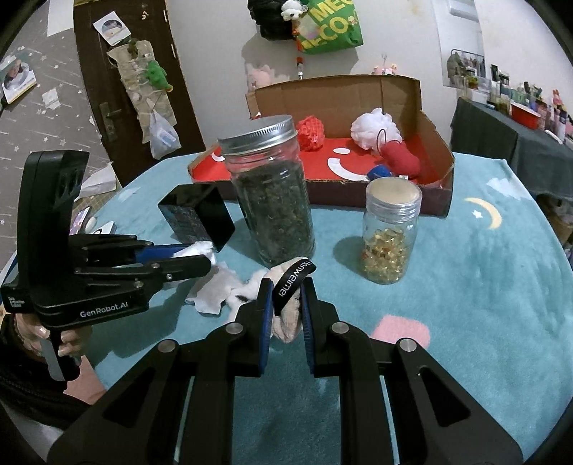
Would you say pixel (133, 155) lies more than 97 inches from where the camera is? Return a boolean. false
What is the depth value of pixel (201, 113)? 148.0 centimetres
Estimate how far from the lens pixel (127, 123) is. 98.3 centimetres
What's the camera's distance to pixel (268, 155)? 13.5 centimetres
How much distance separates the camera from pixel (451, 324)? 12.3 centimetres
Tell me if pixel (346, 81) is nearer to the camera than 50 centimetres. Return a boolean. true
